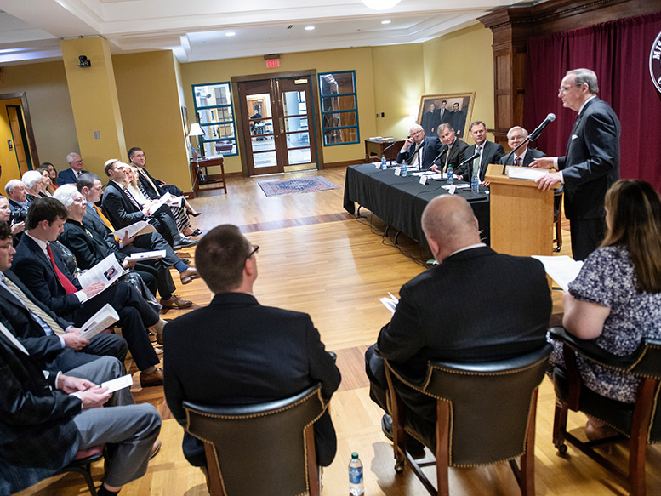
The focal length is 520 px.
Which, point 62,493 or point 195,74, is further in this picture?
point 195,74

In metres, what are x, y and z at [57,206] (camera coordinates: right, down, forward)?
(-1.52, -0.23, 2.89)

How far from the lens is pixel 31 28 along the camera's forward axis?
743cm

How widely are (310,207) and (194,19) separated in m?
3.17

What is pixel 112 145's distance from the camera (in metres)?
7.72

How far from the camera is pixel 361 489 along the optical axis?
211 centimetres

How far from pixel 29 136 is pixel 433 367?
11.6 m

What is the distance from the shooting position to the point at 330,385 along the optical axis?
1676 mm

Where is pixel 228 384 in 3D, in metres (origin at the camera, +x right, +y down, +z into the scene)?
(-0.30, 0.40, 1.53)

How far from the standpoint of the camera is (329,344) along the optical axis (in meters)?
3.56

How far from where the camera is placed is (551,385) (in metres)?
2.89

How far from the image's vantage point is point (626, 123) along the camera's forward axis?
6.48 m

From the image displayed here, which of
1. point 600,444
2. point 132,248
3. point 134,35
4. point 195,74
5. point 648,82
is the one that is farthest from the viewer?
point 195,74

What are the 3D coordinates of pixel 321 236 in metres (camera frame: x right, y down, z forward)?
(-0.11, -0.14, 6.46)

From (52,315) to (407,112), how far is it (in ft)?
38.5

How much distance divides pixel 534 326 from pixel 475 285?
9.9 inches

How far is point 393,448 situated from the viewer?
7.41ft

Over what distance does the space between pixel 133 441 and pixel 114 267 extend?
1.41 metres

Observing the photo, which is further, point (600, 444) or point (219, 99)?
point (219, 99)

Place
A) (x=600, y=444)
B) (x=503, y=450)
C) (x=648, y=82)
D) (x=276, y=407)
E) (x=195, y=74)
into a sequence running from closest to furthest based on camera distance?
(x=276, y=407)
(x=503, y=450)
(x=600, y=444)
(x=648, y=82)
(x=195, y=74)

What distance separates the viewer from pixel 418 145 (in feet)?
22.8

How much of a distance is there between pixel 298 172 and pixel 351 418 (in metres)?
10.8

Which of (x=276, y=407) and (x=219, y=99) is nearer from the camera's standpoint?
(x=276, y=407)
